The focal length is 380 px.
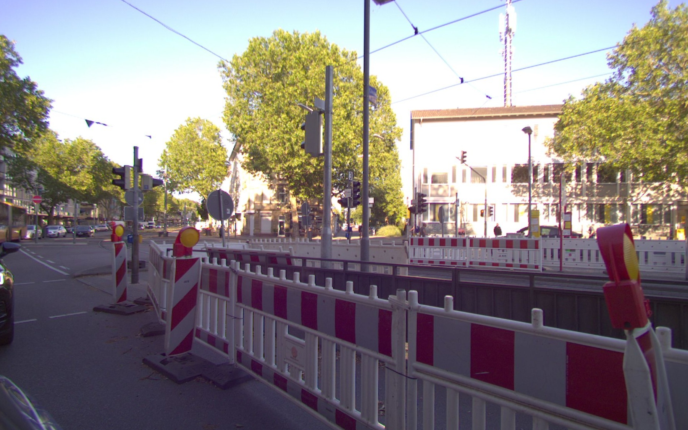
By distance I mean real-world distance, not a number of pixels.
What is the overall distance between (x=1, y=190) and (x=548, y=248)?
8223 cm

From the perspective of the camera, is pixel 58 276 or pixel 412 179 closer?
pixel 58 276

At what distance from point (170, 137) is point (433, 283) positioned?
218ft

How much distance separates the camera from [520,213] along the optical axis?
123 ft

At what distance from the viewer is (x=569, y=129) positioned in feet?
97.4

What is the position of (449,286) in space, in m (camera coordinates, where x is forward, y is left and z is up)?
(9.73, -2.68, -1.77)

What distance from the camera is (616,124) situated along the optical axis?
25.3 m

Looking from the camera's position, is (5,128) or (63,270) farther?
(5,128)

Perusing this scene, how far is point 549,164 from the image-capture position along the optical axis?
121ft

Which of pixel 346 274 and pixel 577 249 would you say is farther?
pixel 577 249

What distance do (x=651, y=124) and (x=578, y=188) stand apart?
13009 millimetres

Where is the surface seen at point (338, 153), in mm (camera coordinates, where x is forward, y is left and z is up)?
(37066, 552, 5799)

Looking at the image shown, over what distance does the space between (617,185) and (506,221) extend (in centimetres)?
1003

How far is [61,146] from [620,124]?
249 ft

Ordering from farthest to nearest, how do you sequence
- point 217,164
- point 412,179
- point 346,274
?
1. point 217,164
2. point 412,179
3. point 346,274

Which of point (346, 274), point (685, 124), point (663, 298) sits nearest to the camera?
point (346, 274)

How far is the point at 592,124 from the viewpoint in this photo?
27.0 metres

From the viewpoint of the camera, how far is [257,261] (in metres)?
5.84

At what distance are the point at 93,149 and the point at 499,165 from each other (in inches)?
2761

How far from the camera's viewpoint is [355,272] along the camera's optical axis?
21.4 feet

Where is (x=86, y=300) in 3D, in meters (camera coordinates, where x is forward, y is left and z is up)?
(7.36, 5.08, -1.64)

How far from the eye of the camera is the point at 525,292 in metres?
8.97

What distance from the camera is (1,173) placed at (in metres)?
63.0
